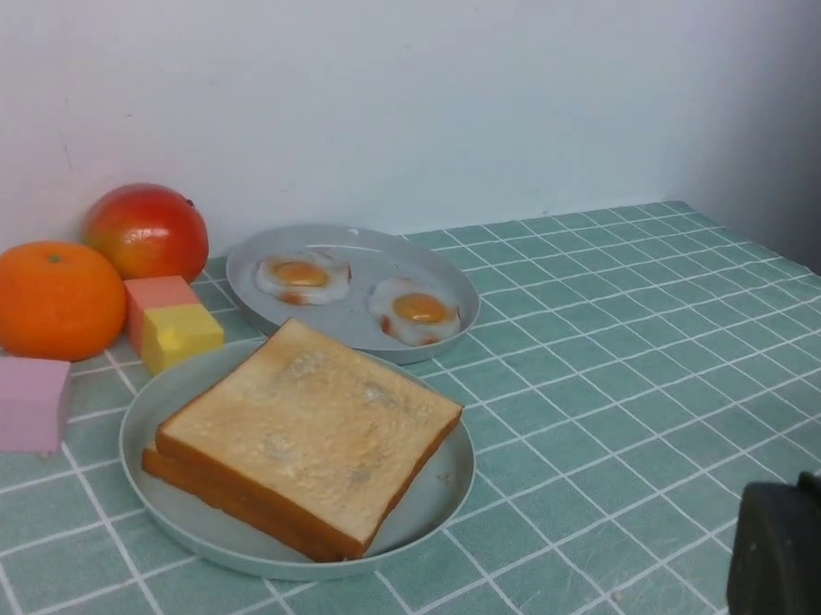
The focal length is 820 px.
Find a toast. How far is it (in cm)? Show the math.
Pixel: (306, 439)
Endpoints: (209, 389), (405, 491)
Apparent span = sqrt((405 - 209)^2 + (491 - 389)^2) = 221 px
Physical span: about 11.2 cm
Depth = focal length * physical span / apparent span = 820 * 11.2 / 221 = 41.6 cm
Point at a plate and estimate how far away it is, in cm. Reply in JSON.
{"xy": [379, 252], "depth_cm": 69.2}
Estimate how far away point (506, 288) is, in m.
0.74
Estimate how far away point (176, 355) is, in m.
0.49
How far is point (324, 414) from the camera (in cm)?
43.4
